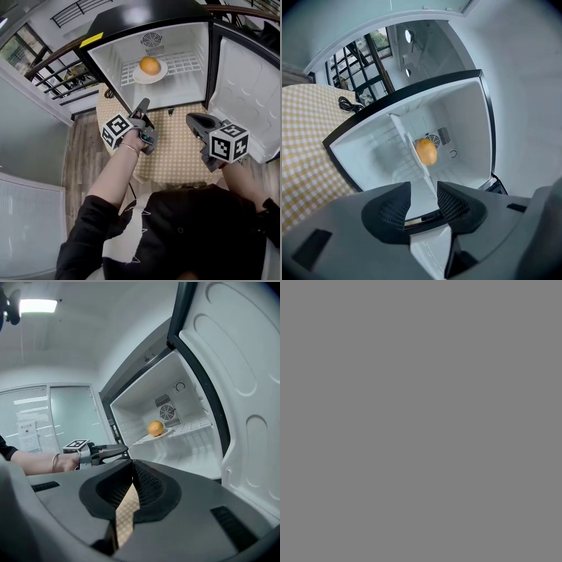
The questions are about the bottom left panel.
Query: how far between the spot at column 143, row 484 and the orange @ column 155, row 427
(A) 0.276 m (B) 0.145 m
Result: A
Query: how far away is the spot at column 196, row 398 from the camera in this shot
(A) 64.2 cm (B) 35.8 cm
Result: B
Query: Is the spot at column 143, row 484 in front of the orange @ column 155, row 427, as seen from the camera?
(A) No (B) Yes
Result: B
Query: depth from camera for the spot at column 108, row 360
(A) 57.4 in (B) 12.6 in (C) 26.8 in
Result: A
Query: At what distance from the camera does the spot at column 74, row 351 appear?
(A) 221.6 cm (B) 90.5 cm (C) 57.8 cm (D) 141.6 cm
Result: D
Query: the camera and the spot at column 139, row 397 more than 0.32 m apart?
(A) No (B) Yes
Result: B
